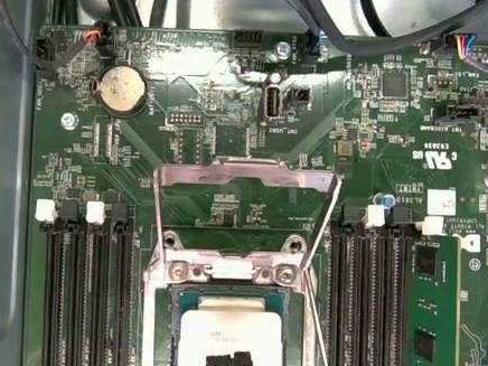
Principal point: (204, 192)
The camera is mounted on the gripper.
[request] Locate the round coin battery in 3D relative to the camera. Output x, y, z in centimeters, where the axes are x right, y down, z forward.
[reply] (-3.6, -4.5, 19.3)
